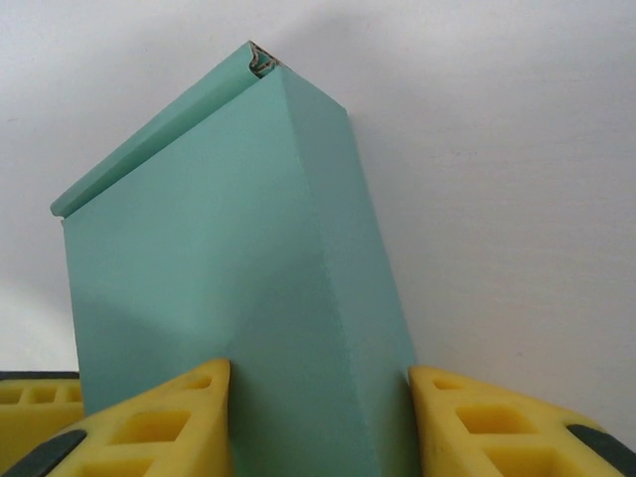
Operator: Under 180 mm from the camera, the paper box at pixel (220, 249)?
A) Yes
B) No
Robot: A) Yes
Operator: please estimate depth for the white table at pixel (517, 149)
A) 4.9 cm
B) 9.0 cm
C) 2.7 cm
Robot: B) 9.0 cm
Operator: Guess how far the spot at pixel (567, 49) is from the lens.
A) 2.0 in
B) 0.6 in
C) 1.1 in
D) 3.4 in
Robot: D) 3.4 in
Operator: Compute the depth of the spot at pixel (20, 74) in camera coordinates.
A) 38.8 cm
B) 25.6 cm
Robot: B) 25.6 cm
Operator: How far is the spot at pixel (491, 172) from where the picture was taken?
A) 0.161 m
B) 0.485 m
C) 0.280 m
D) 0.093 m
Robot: D) 0.093 m
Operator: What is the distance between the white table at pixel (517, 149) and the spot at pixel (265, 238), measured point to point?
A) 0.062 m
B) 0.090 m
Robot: A) 0.062 m
